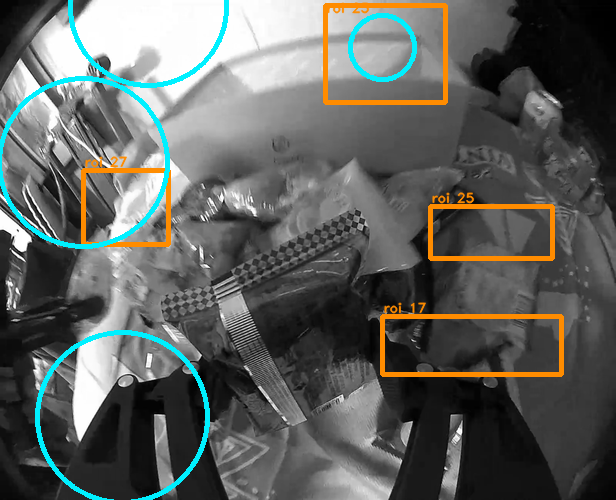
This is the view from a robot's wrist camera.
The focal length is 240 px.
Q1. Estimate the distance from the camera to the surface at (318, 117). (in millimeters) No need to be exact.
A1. 174 millimeters

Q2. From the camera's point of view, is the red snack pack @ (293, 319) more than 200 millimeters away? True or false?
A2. False

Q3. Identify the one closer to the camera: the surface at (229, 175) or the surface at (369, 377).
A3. The surface at (369, 377)

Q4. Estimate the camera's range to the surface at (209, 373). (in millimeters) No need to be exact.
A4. 77 millimeters

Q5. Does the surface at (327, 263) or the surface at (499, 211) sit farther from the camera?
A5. The surface at (499, 211)

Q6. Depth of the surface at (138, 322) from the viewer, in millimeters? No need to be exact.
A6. 233 millimeters

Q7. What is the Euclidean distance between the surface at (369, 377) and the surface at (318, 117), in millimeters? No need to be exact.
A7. 195 millimeters

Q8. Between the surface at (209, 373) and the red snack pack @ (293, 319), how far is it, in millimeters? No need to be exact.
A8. 39 millimeters

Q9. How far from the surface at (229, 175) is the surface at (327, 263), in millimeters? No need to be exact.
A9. 223 millimeters

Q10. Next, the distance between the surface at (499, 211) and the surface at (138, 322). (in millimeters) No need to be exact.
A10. 426 millimeters

